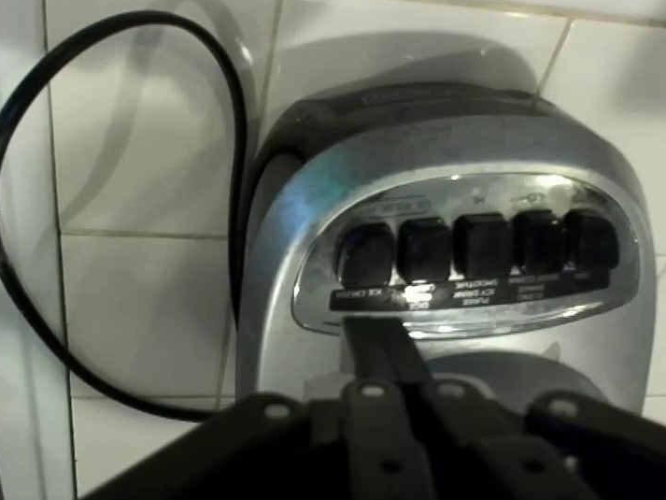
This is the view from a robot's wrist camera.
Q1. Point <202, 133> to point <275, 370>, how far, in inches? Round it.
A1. 4

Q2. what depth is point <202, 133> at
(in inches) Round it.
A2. 11

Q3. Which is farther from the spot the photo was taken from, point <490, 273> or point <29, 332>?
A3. point <29, 332>

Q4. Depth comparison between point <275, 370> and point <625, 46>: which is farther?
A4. point <625, 46>

